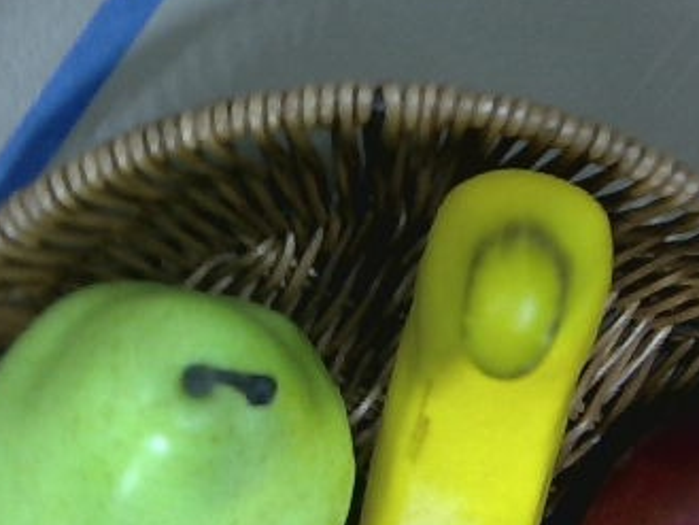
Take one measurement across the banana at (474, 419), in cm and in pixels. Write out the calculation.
True span ≈ 3.2 cm
Edges: (388, 397), (559, 441)
Span in the image = √((559 − 388)² + (441 − 397)²) = 177 px
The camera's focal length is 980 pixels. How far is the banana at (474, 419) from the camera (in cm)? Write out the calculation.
Depth = focal length × true span / span in the image = 980 × 3.2 / 177 = 17.7 cm
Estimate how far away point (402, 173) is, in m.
0.200
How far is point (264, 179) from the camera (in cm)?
20.2
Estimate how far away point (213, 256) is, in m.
0.221
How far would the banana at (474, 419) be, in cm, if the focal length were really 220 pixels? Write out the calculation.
Depth = focal length × true span / span in the image = 220 × 3.2 / 177 = 4.0 cm
